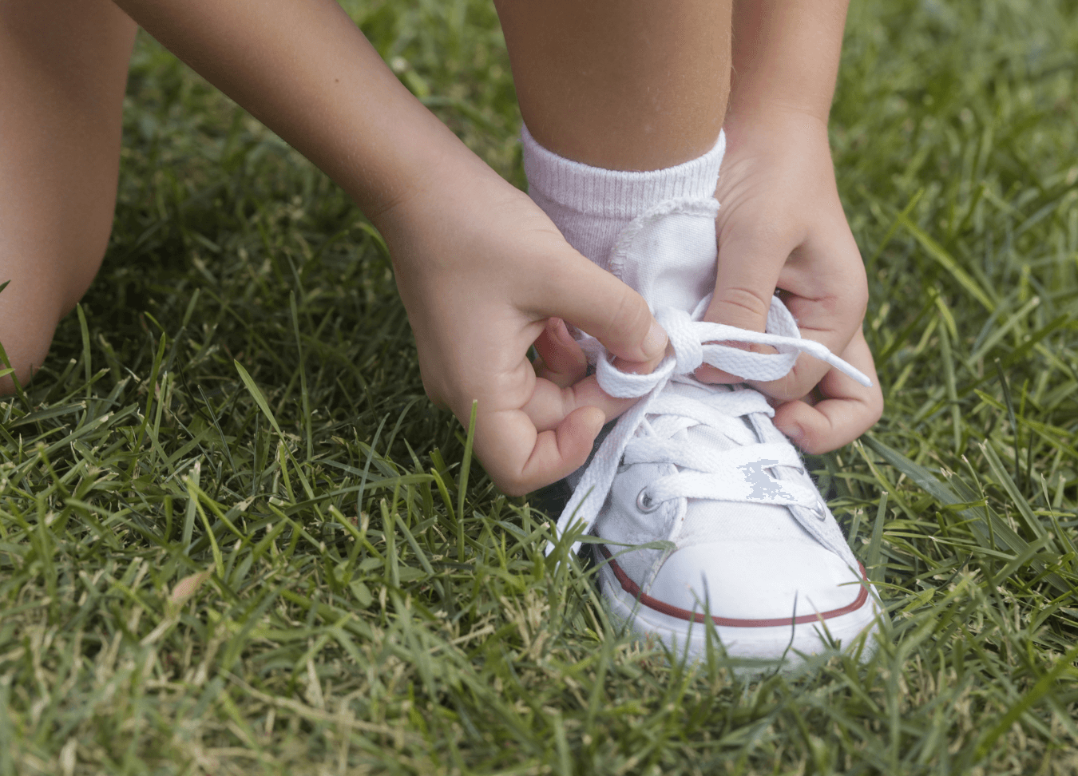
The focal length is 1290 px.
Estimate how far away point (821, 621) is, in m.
0.361
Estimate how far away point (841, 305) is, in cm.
41.7
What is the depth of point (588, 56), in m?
0.363
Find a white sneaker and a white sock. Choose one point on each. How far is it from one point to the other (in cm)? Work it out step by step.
White sneaker: pixel (716, 496), depth: about 38.9 cm
White sock: pixel (609, 194), depth: about 39.4 cm
Difference in the image plane: about 9.7 cm
Depth difference = 39.4 - 38.9 = 0.5 cm
Distance = sqrt(difference in the image plane^2 + depth difference^2) = sqrt(9.7^2 + 0.5^2) = 9.7 cm
